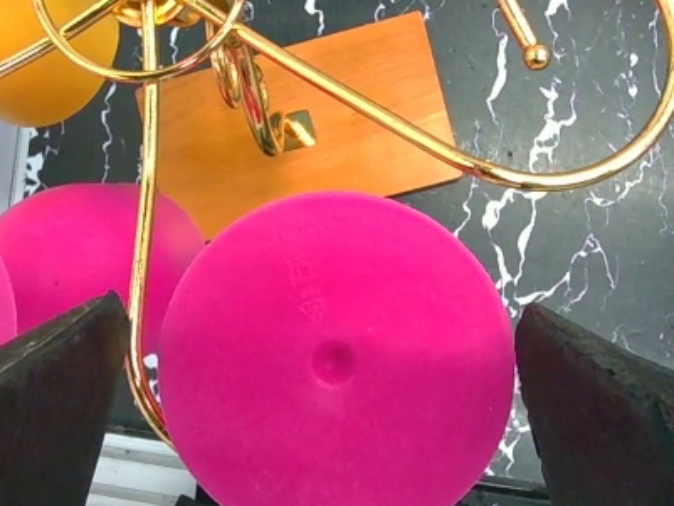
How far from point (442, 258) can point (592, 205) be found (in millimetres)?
365

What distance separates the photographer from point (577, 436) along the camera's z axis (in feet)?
0.369

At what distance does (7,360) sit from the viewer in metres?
0.102

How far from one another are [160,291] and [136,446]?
300mm

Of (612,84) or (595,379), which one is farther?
(612,84)

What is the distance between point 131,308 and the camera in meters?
0.153

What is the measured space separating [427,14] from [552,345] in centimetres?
39.4

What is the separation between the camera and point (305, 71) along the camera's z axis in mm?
158

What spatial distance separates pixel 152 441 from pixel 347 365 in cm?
40.1

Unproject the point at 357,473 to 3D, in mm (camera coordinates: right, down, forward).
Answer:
(4, 46, 138)

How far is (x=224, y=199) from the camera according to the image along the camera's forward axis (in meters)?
0.465

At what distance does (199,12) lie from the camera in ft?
0.537

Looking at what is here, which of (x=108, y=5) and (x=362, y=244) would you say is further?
(x=108, y=5)

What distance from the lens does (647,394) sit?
91 mm

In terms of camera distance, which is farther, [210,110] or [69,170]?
[69,170]

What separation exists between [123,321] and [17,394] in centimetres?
5.0

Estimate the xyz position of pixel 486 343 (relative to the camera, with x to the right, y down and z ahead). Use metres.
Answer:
(0.030, 0.018, 0.135)

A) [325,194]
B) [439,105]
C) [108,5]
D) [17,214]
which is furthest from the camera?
[439,105]

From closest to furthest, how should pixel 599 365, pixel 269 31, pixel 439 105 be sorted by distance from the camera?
1. pixel 599 365
2. pixel 439 105
3. pixel 269 31

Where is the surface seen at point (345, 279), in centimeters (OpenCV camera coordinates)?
(0.2, 0.5, 13.8)

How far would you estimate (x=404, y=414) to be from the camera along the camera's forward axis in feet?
0.452

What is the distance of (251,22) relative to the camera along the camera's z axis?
480 mm

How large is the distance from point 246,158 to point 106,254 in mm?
247
